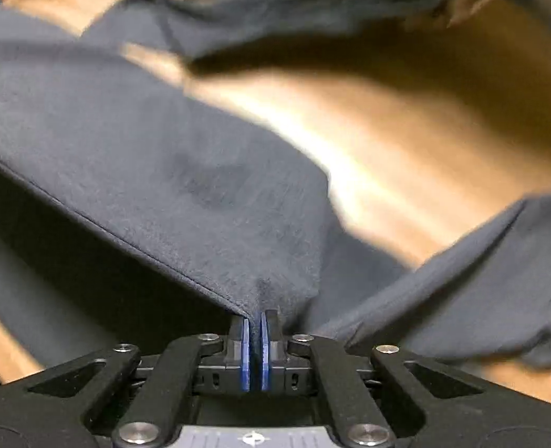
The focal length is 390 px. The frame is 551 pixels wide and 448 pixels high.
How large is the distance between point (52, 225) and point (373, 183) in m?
0.273

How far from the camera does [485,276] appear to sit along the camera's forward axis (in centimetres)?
31.0

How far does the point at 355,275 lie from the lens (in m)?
0.288

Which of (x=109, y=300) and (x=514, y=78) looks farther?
(x=514, y=78)

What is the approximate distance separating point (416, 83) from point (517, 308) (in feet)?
0.885

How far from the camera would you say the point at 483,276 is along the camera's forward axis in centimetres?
31.0

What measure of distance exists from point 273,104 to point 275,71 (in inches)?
1.97

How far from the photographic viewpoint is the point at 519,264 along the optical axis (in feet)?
1.060

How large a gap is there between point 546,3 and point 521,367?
1.273 ft

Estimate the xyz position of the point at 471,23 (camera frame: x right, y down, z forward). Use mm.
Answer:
(249, -250, 405)

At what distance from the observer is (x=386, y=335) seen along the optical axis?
27.0 centimetres

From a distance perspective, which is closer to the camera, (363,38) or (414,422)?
(414,422)

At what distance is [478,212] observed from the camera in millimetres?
346

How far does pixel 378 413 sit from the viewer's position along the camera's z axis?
0.064 m

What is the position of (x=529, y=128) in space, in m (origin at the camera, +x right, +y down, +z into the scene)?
(0.323, -0.120, 0.417)

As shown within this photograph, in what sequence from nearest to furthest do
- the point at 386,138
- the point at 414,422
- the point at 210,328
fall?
the point at 414,422 → the point at 210,328 → the point at 386,138

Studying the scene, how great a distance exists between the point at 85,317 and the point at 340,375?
22.6 centimetres

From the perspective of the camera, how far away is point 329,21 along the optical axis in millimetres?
392

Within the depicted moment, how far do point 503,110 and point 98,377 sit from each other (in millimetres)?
509

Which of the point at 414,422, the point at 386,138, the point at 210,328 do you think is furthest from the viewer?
the point at 386,138

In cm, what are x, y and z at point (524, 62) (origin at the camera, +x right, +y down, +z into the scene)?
(31.2, -20.0, 38.9)

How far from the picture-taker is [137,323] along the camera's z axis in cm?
25.4

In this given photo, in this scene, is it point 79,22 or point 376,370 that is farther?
point 79,22
